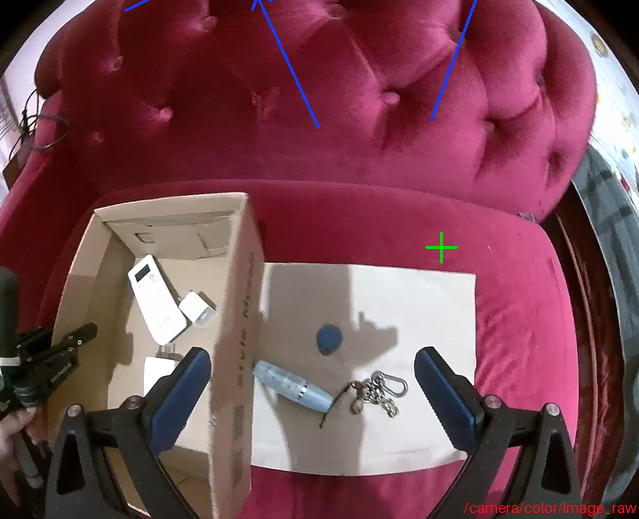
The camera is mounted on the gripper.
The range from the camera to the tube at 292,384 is 218 millimetres.
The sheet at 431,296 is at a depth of 281 millimetres.
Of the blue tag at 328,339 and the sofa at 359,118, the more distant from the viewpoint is the sofa.
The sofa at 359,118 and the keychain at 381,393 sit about 351 millimetres from each other.
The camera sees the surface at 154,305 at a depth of 245 millimetres.
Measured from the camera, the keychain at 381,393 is 233 millimetres away.
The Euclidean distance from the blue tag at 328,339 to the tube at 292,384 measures 65 millimetres.
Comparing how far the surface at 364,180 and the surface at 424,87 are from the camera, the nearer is the surface at 424,87.
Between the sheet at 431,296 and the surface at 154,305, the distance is 336 millimetres.
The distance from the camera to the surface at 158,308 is 243 millimetres.
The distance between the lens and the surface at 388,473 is 187 millimetres.
